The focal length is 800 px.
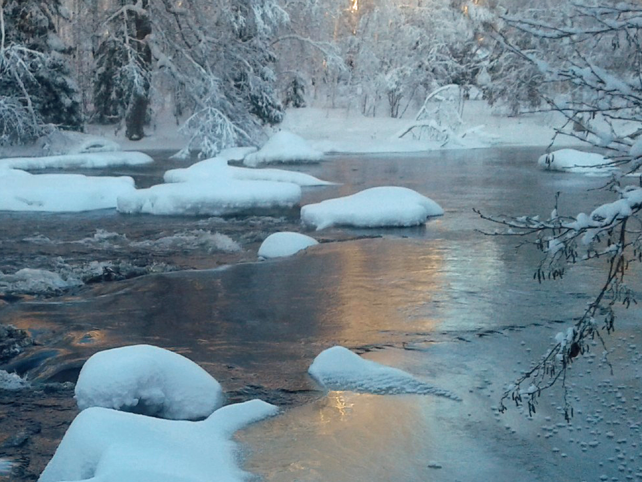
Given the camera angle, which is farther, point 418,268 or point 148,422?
point 418,268

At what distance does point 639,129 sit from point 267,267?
7.40 m

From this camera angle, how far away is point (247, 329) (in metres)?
8.14

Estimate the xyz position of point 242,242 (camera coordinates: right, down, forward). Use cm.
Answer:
(-125, 3, 1270)

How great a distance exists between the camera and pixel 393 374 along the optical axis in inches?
261

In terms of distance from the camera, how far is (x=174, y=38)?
93.5ft

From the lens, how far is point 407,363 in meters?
7.05

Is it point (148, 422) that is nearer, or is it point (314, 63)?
point (148, 422)

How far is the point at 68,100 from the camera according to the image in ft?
91.4

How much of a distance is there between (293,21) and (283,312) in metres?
24.6

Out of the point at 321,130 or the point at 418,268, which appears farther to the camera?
the point at 321,130

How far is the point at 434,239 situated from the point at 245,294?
4.34 meters

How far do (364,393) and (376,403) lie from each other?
22cm

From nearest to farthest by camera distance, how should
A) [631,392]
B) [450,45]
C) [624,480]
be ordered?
[624,480] → [631,392] → [450,45]

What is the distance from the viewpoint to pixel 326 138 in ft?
113

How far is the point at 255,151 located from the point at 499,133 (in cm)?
1550

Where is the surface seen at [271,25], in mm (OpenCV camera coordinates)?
(-1825, -7878, 29328)

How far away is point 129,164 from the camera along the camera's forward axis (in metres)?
23.8

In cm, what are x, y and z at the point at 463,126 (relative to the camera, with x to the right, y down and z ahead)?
(633, -508, 3566)

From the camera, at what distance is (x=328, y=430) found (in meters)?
5.60

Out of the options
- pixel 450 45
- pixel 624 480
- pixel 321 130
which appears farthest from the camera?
pixel 450 45

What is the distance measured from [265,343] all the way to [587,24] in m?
4.03

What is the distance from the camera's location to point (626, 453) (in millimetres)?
5293
